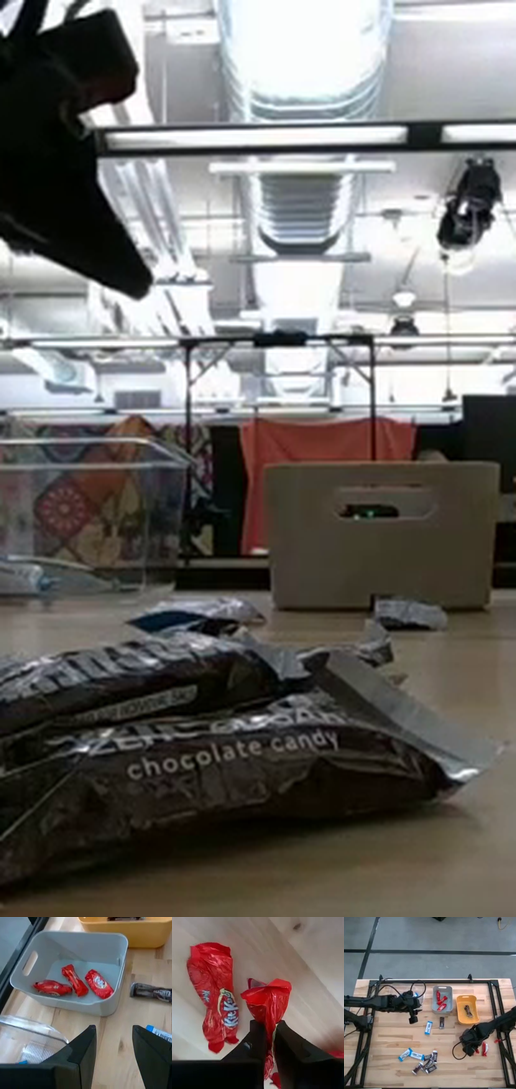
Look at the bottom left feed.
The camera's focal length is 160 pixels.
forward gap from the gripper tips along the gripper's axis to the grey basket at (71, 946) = 10 inches.
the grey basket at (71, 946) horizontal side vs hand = Left.
